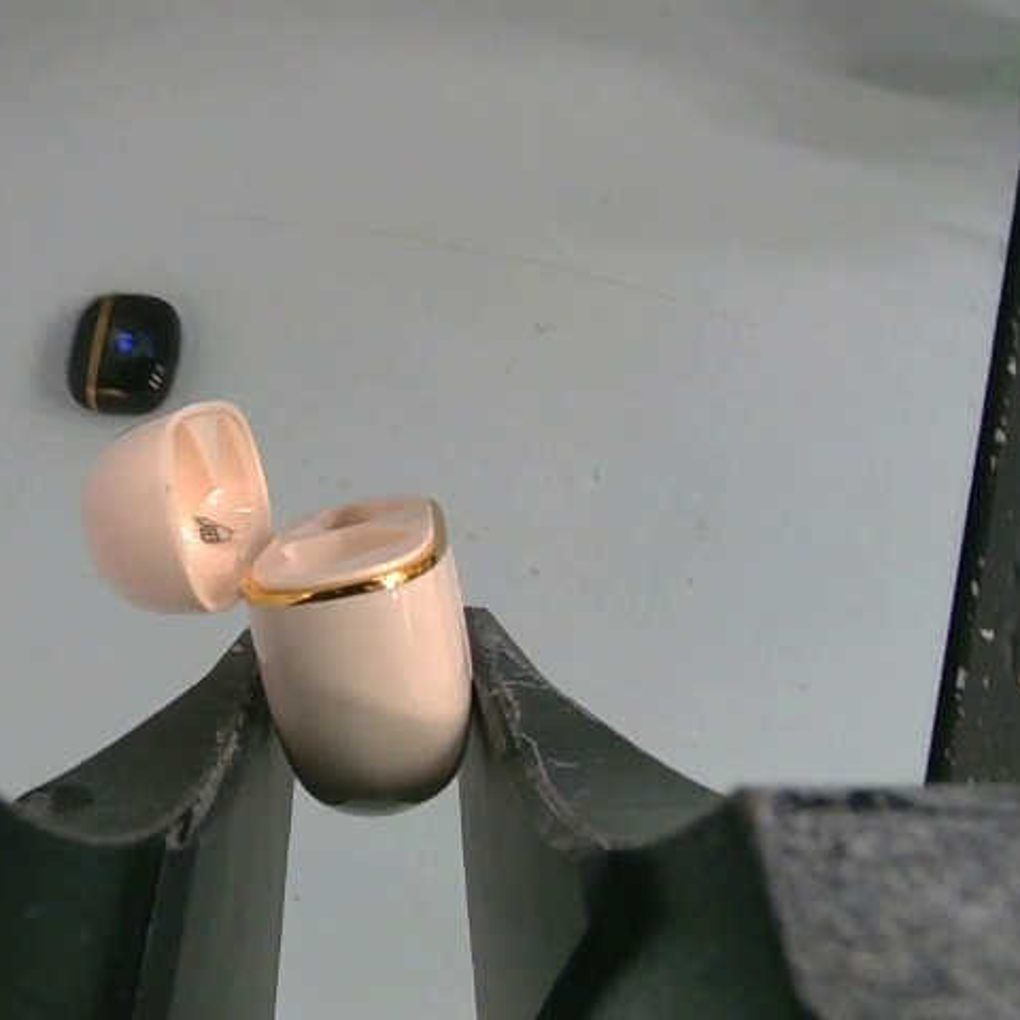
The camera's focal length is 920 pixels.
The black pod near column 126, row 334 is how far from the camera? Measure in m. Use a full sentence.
Looking through the camera, the black pod near column 126, row 334 is about 0.375 meters away.

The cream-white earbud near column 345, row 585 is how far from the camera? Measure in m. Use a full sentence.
Looking through the camera, the cream-white earbud near column 345, row 585 is about 0.090 meters away.

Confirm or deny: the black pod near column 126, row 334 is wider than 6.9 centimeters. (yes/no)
no

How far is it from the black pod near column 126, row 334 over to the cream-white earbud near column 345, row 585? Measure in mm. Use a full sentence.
As the crow flies, the black pod near column 126, row 334 to the cream-white earbud near column 345, row 585 is 314 millimeters.

